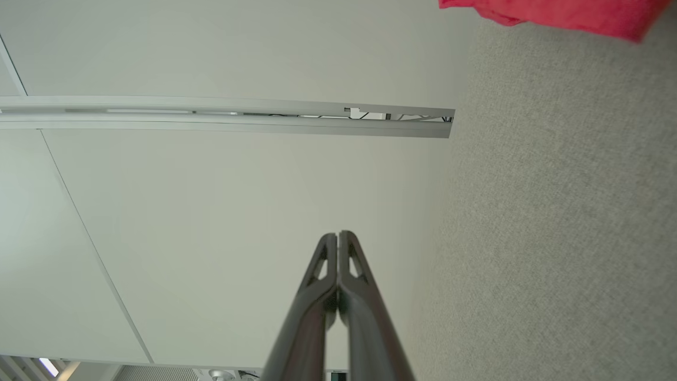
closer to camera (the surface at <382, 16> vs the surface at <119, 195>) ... the surface at <382, 16>
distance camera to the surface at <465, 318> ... 11 in
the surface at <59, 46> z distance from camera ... 25 in
